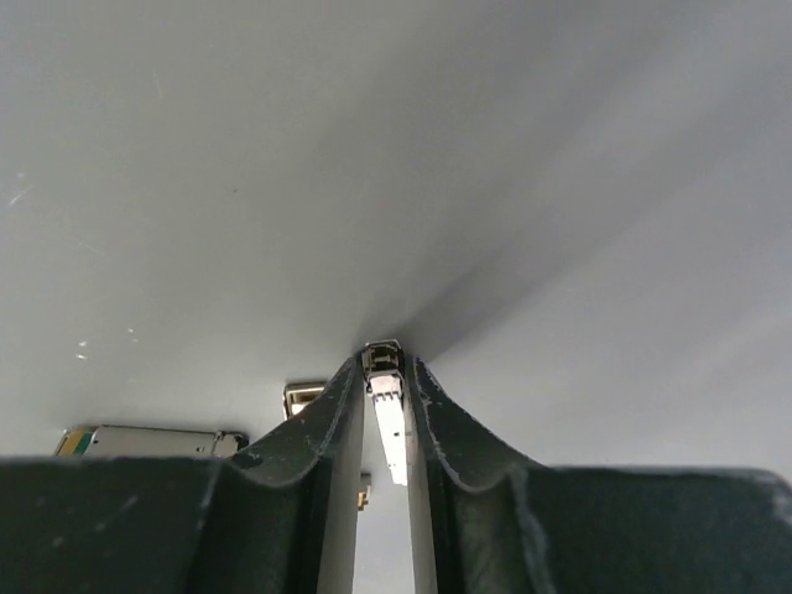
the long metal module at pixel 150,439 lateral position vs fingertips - Left by 7.7 cm
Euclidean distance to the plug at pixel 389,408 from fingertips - 1.3 cm
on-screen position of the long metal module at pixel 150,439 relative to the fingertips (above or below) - Below
